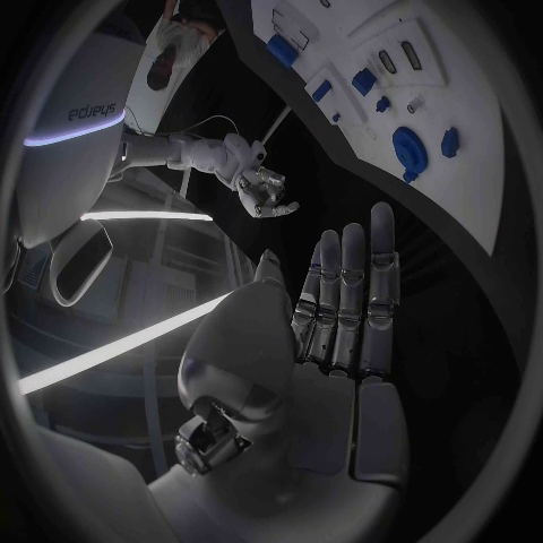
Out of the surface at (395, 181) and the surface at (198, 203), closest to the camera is the surface at (395, 181).
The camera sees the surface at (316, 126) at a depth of 19.0 in.
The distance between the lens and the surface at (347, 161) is 19.3 in.
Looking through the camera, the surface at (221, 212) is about 58.5 in away.
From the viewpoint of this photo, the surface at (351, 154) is 16.2 in away.
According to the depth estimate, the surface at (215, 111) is 37.4 in from the camera.
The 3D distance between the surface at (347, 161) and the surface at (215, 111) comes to 44.5 in.
